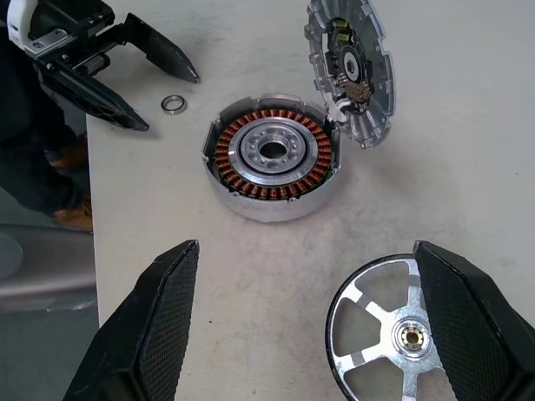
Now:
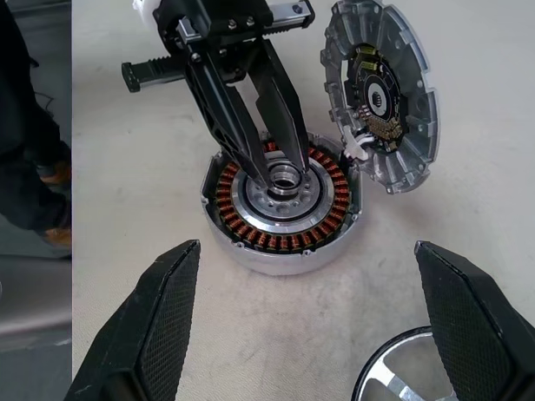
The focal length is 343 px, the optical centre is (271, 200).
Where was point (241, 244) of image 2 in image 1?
[237, 193]
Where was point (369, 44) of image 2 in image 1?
[341, 18]
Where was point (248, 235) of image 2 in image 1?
[243, 187]
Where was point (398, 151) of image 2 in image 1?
[367, 110]
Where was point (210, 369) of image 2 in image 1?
[212, 297]
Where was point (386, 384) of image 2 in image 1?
[356, 300]
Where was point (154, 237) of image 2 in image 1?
[162, 193]
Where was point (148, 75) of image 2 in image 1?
moved
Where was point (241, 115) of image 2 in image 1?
moved
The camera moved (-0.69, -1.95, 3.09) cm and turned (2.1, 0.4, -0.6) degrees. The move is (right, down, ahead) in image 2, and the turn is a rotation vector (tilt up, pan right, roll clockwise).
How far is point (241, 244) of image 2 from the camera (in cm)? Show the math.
In image 1: (237, 193)
Lens distortion: small
With the camera's turn undone = (237, 193) rotated by (-2.1, -0.4, 0.6) degrees = (235, 205)
Disparity in y = 205 - 244 = -39 px
Pixels from centre = 205 - 200 = 5 px
Depth = (focal length * move down - pixels from centre * move ahead) / disparity = (343 * (-1.95) - 5 * 3.09) / (-39) = (-668.85 - 15.45) / (-39) = -684.3 / (-39) = 17.5 cm
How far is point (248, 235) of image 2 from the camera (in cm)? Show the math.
In image 1: (243, 187)
Lens distortion: small
With the camera's turn undone = (243, 187) rotated by (-2.1, -0.4, 0.6) degrees = (241, 199)
Disparity in y = 199 - 235 = -36 px
Pixels from centre = 199 - 200 = -1 px
Depth = (focal length * move down - pixels from centre * move ahead) / disparity = (343 * (-1.95) - (-1) * 3.09) / (-36) = (-668.85 - (-3.09)) / (-36) = -665.76 / (-36) = 18.5 cm
